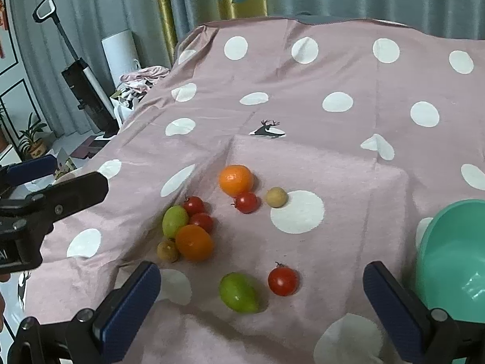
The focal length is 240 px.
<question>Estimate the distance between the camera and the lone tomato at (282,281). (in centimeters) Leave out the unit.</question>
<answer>22.1</answer>
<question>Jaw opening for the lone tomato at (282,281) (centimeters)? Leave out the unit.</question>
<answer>3.3</answer>
